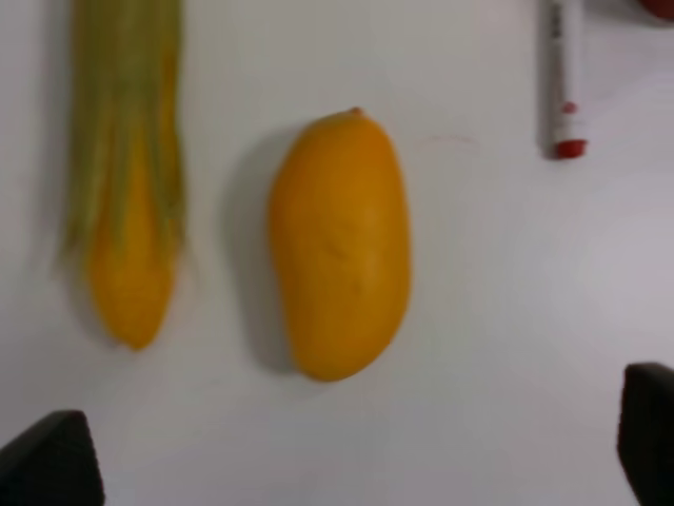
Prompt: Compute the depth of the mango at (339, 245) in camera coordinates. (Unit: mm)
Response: 255 millimetres.

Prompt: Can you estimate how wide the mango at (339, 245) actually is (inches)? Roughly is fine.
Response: 2 inches.

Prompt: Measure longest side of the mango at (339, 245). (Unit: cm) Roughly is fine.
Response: 11 centimetres.

